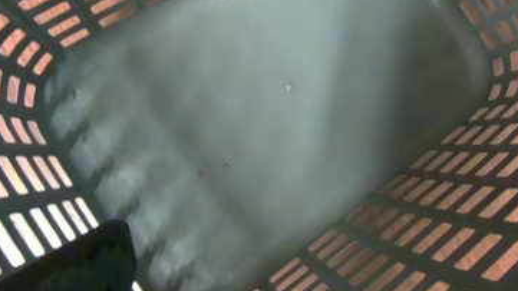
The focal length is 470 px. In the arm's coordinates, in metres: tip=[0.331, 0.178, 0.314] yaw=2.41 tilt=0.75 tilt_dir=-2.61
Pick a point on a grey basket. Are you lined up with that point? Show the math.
Grey basket: at (296, 69)
Where the gripper would land, going straight down: (225, 214)
Error right in the image ≈ 0.048 m
Error up in the image ≈ 0.110 m
Image right, in the arm's axes = (cos(yaw), sin(yaw)) = (cos(2.41), sin(2.41)) = (-0.744, 0.668)
Image up, in the arm's axes = (-sin(yaw), cos(yaw)) = (-0.668, -0.744)
Move = error right · image right + error up · image up = 0.048 · (-0.744, 0.668) + 0.110 · (-0.668, -0.744) = (-0.109, -0.050) m
Goal = tip + move = (0.331, 0.178) + (-0.109, -0.050) = (0.222, 0.128) m
Length of the move = √((-0.109)² + (-0.050)²) = 0.120 m
Lined up (within 0.02 m)? 0.120 ≥ 0.02, so no
